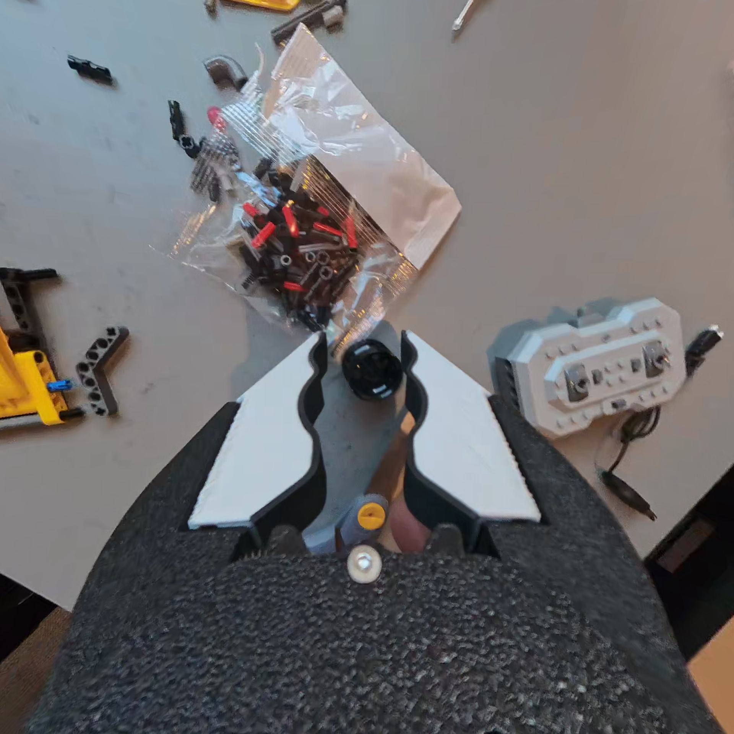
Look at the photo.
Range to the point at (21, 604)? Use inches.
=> 13.3 in
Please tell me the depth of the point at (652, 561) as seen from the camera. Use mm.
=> 253 mm
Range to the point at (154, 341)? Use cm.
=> 17.0 cm
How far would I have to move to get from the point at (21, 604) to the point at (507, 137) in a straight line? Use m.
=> 0.628 m
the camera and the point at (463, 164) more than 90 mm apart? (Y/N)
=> Y
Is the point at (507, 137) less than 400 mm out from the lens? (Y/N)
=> Y
